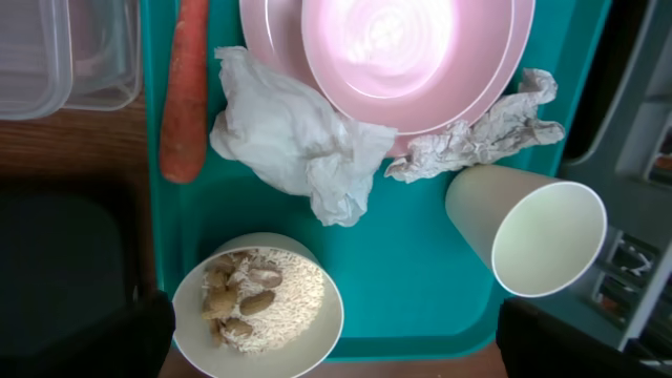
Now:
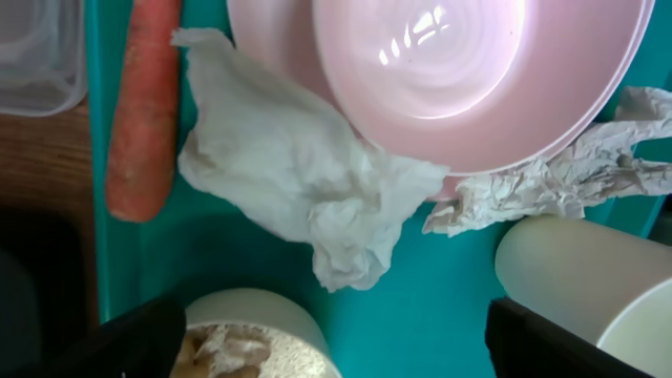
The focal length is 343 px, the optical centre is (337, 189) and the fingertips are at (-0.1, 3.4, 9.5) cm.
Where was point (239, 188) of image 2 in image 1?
[256, 154]
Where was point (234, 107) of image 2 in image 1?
[253, 96]
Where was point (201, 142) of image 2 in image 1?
[229, 121]
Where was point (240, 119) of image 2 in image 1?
[258, 104]
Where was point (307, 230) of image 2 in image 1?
[305, 182]
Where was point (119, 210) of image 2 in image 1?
[171, 173]
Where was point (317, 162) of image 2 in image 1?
[309, 131]
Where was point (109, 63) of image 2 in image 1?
[158, 70]
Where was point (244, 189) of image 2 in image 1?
[259, 154]
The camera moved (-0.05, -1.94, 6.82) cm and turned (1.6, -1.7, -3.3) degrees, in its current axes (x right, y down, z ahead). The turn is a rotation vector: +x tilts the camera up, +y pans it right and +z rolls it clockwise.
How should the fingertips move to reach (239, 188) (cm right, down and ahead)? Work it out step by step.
Match in image 1: (256, 154)
Lens distortion: small
Without the rotation = (256, 154) rotated by (-1.6, 1.7, 3.3) degrees = (269, 160)
Disparity in x = 269 - 239 = 30 px
Pixels from centre = 269 - 337 = -68 px
Depth = (focal length × move right - pixels from centre × move ahead) / disparity = (343 × (-0.05) - (-68) × 6.82) / 30 = (-17.15 - (-463.76)) / 30 = 446.61 / 30 = 14.9 cm
Right of the camera = (x - centre x) × depth / focal length = (239 - 337) × 14.9 / 343 = -4.3 cm
Down from the camera = (y - centre y) × depth / focal length = (188 - 189) × 14.9 / 343 = 0.0 cm
From the fingertips = (right, down, depth) - fingertips = (-4.3, 0.0, 14.9) - (-0.1, 3.4, 9.5) = (-4.2, -3.4, 5.4) cm
Between the fingers? no
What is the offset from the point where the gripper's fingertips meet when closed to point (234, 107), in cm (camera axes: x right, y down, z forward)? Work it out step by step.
Match in image 1: (253, 96)
Lens distortion: small
Without the rotation = (253, 96) rotated by (-1.6, 1.7, 3.3) degrees = (269, 102)
Disparity in x = 269 - 234 = 35 px
Pixels from centre = 269 - 337 = -68 px
Depth = (focal length × move right - pixels from centre × move ahead) / disparity = (343 × (-0.05) - (-68) × 6.82) / 35 = (-17.15 - (-463.76)) / 35 = 446.61 / 35 = 12.8 cm
Right of the camera = (x - centre x) × depth / focal length = (234 - 337) × 12.8 / 343 = -3.8 cm
Down from the camera = (y - centre y) × depth / focal length = (107 - 189) × 12.8 / 343 = -3.1 cm
From the fingertips = (right, down, depth) - fingertips = (-3.8, -3.1, 12.8) - (-0.1, 3.4, 9.5) = (-3.7, -6.5, 3.3) cm
Between the fingers? no
